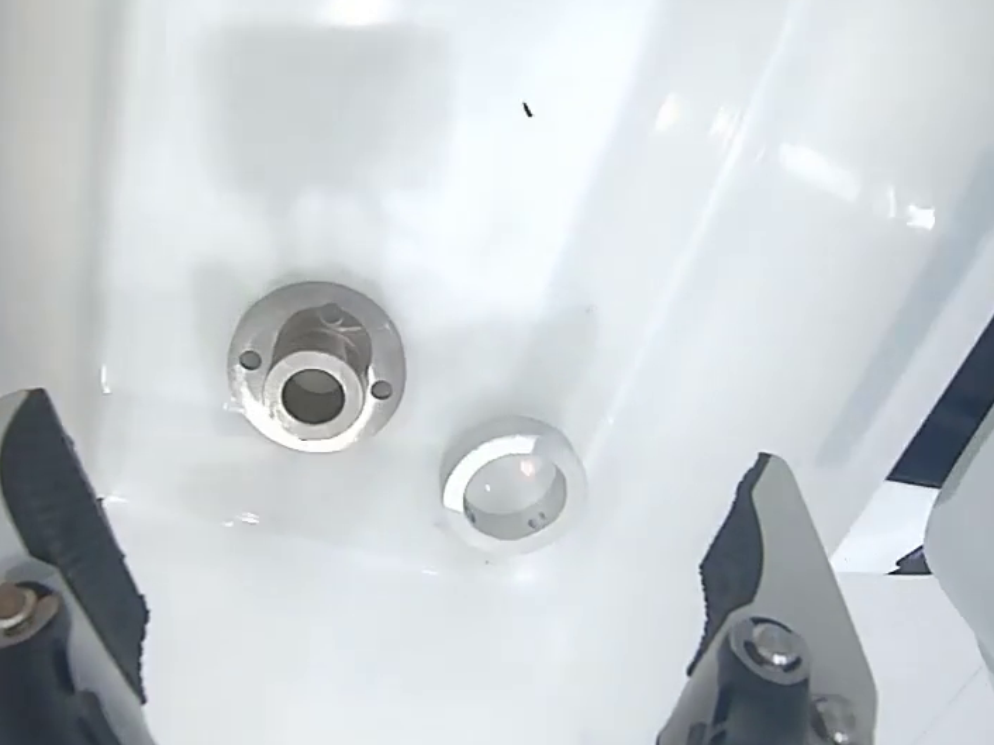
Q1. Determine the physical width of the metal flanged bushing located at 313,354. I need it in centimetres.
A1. 5.5 centimetres.

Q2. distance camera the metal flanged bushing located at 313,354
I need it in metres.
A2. 0.194 metres.

